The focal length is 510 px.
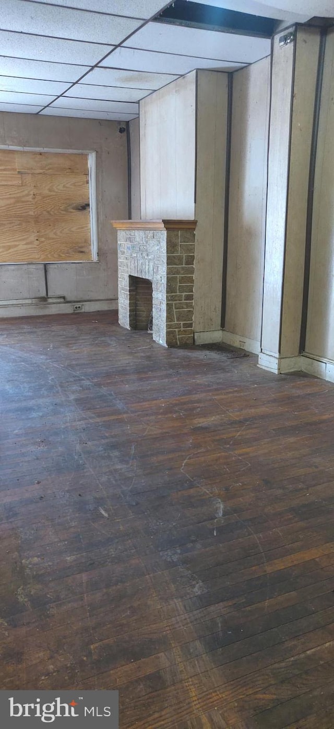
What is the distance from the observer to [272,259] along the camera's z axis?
4531mm

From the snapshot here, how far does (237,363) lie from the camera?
4.97 metres

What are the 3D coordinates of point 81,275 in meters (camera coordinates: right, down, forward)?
(-1.31, -1.36, 7.80)

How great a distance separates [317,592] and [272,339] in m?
2.99

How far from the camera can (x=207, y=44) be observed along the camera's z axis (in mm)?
4336

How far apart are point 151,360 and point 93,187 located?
3873 mm

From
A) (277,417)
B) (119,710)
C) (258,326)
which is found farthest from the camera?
(258,326)

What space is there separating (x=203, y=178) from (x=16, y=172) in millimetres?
3274

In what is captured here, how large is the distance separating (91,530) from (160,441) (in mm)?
992

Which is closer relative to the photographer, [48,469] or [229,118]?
[48,469]

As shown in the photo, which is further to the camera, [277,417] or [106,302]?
[106,302]

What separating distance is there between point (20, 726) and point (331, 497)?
1.70 m

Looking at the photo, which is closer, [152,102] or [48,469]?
[48,469]

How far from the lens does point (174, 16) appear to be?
3836 millimetres

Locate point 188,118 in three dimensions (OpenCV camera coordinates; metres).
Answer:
(0.22, -2.55, 5.32)

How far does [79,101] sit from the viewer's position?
6352mm

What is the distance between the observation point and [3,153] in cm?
714

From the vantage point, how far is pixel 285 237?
435cm

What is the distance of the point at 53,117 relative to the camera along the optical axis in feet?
23.7

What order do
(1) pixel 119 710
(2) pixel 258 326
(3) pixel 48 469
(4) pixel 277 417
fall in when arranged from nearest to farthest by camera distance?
(1) pixel 119 710 → (3) pixel 48 469 → (4) pixel 277 417 → (2) pixel 258 326

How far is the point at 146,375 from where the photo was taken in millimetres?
4523

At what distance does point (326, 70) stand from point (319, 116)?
34 centimetres

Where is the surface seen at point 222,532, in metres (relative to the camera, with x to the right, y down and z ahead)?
(0.24, 0.74, 2.25)
